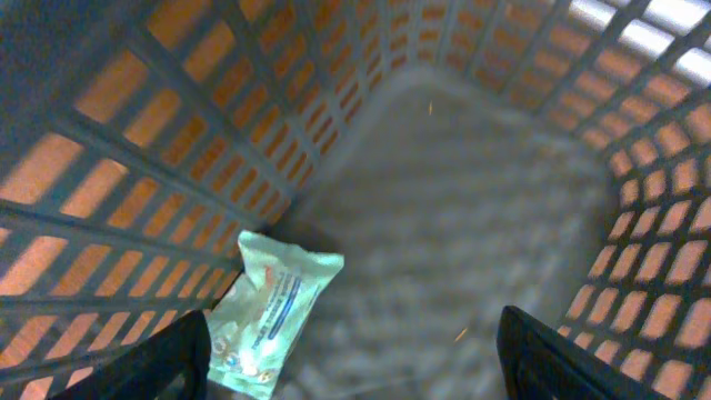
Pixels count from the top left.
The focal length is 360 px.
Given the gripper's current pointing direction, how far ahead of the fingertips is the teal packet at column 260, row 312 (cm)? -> 13.1cm
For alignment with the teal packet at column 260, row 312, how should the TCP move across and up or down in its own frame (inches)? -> left: 2.8in, then down: 4.7in
